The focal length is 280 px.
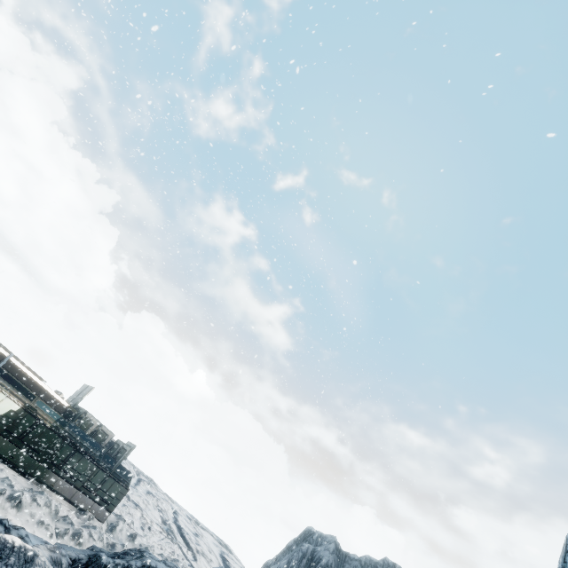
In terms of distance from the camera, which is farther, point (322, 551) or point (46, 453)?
point (322, 551)

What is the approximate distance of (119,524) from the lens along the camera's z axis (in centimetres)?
2505

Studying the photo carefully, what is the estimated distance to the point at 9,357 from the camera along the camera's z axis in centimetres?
2200

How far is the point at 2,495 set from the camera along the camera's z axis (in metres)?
15.9

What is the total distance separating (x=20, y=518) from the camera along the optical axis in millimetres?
16031

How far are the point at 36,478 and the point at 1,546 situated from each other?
51.5 ft

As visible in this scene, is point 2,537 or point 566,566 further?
point 566,566

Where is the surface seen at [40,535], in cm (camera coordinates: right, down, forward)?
(-1401, 1447, 1633)

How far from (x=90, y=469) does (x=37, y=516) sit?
5.76m

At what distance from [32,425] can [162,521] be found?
27147mm

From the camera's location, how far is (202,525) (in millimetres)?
55344

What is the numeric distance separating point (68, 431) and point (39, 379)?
5909 millimetres

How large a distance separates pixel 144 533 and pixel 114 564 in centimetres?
2089

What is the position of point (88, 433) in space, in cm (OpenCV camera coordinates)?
(-1684, 1287, 2444)

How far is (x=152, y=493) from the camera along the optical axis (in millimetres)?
44688

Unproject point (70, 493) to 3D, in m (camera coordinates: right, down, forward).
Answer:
(-16.21, 15.94, 21.56)

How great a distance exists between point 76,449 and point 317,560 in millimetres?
25113

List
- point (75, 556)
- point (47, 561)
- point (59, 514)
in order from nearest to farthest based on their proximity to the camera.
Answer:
point (47, 561)
point (75, 556)
point (59, 514)

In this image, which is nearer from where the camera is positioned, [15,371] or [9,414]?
[9,414]

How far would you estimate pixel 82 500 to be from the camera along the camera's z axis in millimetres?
22000

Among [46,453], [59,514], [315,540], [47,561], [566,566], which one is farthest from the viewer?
[315,540]

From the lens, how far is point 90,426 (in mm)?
24672

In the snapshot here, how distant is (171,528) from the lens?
38219 millimetres
